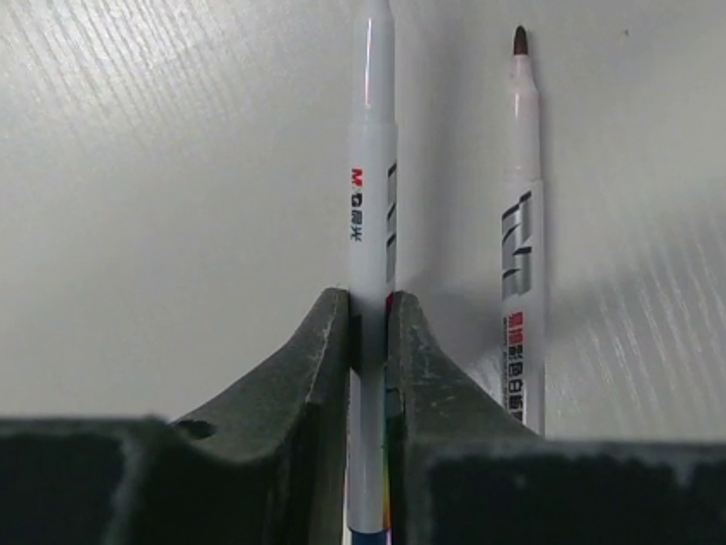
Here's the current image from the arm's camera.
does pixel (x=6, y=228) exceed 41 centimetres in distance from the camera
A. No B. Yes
A
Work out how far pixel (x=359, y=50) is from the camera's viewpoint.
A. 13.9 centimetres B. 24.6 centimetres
A
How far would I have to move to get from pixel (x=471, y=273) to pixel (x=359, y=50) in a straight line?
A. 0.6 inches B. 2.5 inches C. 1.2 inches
B
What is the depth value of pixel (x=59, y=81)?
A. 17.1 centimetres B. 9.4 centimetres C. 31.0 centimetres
A
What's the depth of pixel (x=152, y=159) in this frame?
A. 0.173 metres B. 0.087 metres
A
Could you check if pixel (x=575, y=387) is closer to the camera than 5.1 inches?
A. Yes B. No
B
